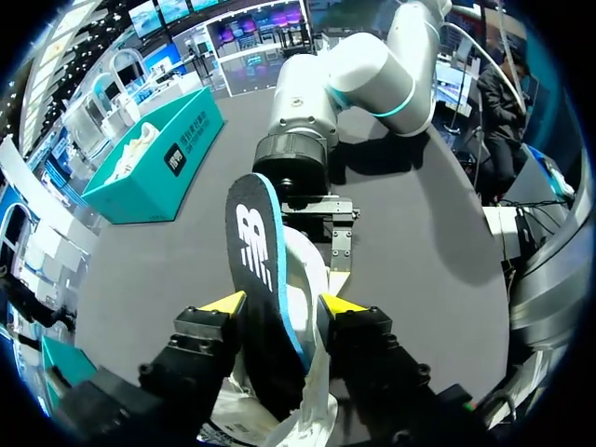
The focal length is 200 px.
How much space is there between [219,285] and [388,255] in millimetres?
242

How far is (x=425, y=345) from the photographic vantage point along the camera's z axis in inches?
6.52

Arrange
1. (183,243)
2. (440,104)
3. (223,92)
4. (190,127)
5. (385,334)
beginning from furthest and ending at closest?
(223,92) → (440,104) → (190,127) → (183,243) → (385,334)

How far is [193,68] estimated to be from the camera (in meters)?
3.951

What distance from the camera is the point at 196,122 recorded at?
398 millimetres

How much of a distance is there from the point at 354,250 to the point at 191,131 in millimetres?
427

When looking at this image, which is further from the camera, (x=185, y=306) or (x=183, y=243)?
(x=183, y=243)

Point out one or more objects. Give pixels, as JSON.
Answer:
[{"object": "insole", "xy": [250, 244]}]

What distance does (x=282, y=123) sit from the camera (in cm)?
21.9

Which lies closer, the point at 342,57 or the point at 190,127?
the point at 342,57

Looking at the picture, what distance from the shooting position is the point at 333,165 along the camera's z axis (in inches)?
13.79

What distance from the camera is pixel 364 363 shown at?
0.056 meters

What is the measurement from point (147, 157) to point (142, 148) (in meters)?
0.222

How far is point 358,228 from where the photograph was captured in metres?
0.273

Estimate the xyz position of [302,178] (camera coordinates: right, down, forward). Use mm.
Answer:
(10, -40, 176)

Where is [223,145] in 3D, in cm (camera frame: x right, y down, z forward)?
(-17.6, -19.9, 46.1)

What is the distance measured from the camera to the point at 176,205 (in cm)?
35.7

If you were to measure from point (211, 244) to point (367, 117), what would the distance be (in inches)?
18.21
